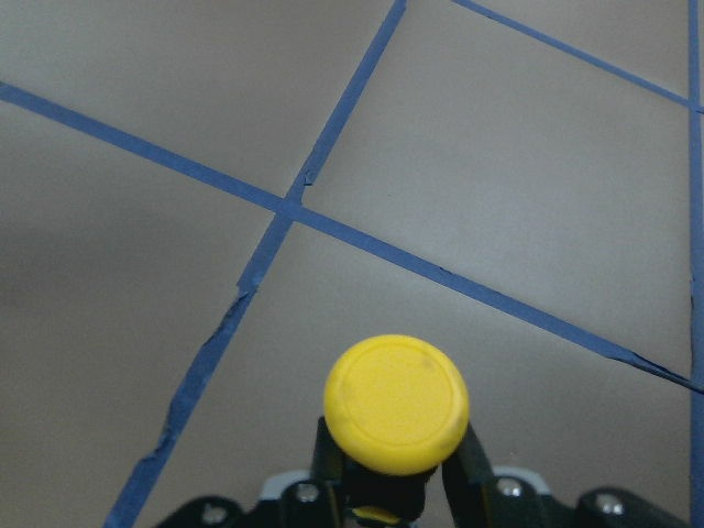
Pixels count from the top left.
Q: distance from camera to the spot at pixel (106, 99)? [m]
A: 0.277 m
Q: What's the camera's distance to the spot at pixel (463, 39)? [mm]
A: 369 mm
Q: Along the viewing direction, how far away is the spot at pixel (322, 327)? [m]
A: 0.244 m
